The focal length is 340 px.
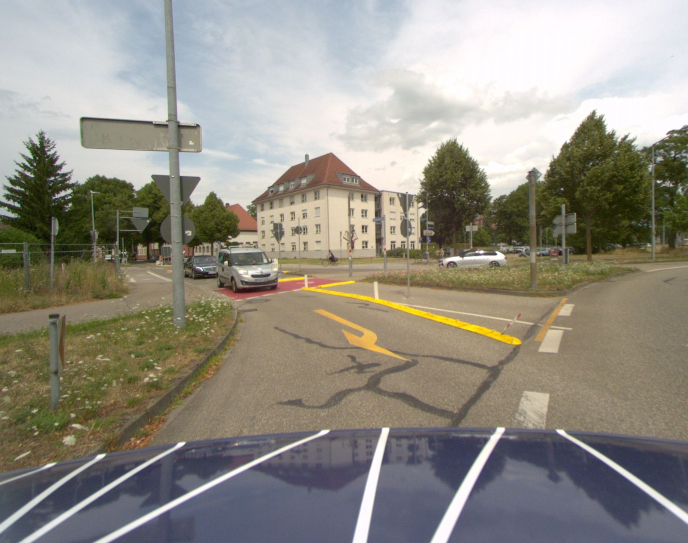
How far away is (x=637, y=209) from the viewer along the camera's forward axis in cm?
2341

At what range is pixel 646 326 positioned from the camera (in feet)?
20.6

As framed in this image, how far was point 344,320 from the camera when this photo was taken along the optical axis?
8243 millimetres

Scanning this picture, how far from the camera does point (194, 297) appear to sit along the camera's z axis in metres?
14.3

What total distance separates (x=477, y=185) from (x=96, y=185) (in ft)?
247

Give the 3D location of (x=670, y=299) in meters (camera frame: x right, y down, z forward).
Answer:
(9.84, 0.85, 9.10)

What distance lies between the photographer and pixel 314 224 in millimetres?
56769

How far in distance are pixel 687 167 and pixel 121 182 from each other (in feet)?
314

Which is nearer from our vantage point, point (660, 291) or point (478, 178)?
point (660, 291)

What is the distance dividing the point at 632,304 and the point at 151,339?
467 inches

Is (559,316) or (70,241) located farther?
(70,241)

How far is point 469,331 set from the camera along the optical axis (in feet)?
22.8

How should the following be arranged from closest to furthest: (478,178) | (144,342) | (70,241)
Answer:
(144,342) → (478,178) → (70,241)

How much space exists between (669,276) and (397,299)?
48.6ft

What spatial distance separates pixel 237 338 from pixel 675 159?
48854 millimetres

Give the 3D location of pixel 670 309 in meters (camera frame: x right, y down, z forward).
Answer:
(8.36, 0.98, 7.75)

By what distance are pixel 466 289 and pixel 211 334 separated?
8.26 metres

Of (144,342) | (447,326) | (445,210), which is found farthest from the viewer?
(445,210)

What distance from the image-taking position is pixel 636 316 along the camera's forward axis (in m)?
7.18

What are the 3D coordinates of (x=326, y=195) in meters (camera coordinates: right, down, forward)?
(-2.45, -11.92, 53.61)

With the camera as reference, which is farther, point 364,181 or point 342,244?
point 364,181

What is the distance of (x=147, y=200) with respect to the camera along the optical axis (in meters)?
74.9

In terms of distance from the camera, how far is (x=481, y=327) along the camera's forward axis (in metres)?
7.09
